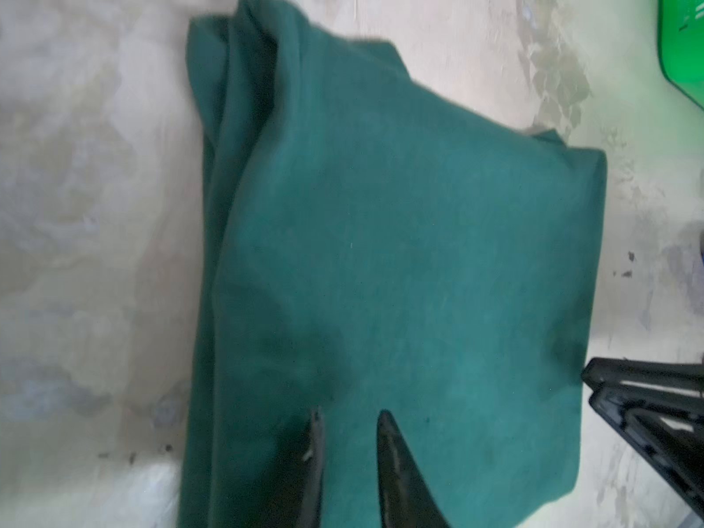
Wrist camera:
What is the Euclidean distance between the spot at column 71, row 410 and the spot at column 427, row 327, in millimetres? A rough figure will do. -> 131
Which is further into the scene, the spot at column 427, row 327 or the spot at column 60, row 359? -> spot at column 427, row 327
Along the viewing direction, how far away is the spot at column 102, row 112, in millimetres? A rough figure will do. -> 96
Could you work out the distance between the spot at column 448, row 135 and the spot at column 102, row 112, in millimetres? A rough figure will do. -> 137
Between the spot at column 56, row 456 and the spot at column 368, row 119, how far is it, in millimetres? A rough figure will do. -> 152
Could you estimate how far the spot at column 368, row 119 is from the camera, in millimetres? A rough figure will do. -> 120
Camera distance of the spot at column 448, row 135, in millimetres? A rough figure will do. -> 141
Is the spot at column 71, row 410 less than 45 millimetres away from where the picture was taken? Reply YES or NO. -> NO
